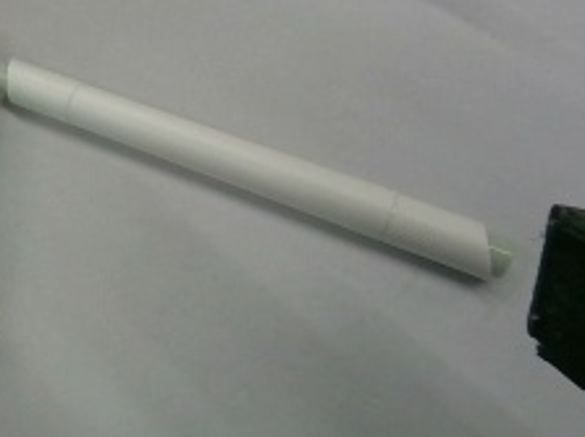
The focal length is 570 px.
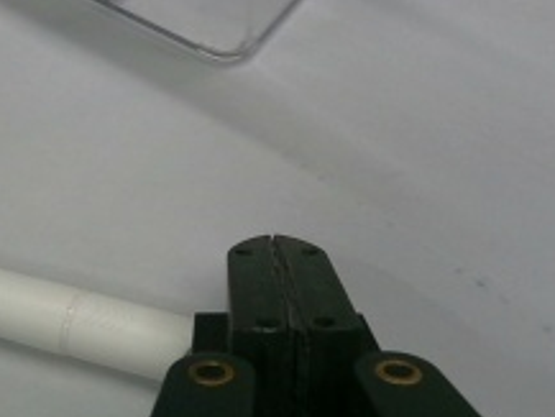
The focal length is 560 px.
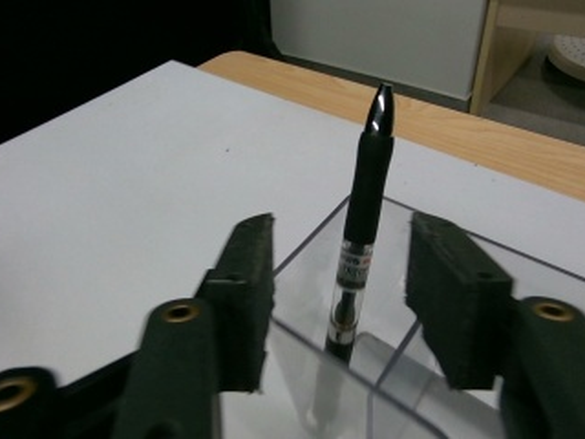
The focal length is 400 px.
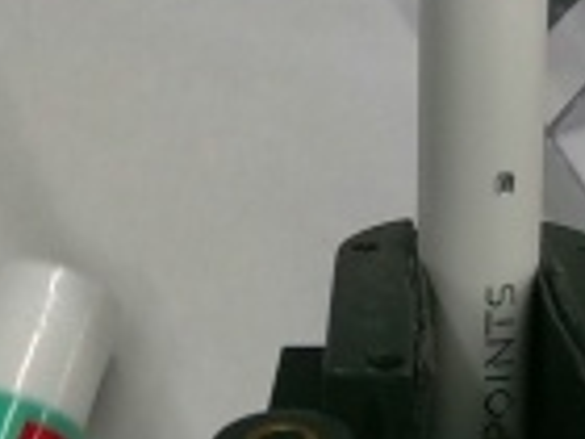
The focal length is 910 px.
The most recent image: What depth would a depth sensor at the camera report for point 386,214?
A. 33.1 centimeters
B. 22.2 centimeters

B. 22.2 centimeters

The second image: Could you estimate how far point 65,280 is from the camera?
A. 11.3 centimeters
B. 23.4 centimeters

A. 11.3 centimeters

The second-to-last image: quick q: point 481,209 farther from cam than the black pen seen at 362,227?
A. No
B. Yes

B. Yes

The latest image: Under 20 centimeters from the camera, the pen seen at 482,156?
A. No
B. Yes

B. Yes

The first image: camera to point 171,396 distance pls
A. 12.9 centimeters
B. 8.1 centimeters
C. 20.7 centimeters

A. 12.9 centimeters

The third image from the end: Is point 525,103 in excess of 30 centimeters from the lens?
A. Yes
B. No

B. No

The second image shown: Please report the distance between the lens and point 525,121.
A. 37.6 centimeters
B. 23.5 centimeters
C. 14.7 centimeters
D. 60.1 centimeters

C. 14.7 centimeters

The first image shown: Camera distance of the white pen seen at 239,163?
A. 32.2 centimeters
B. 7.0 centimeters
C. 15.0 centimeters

C. 15.0 centimeters

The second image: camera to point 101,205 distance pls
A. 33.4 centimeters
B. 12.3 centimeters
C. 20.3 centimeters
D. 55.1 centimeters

B. 12.3 centimeters

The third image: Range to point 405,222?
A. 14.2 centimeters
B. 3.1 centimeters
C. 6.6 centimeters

A. 14.2 centimeters

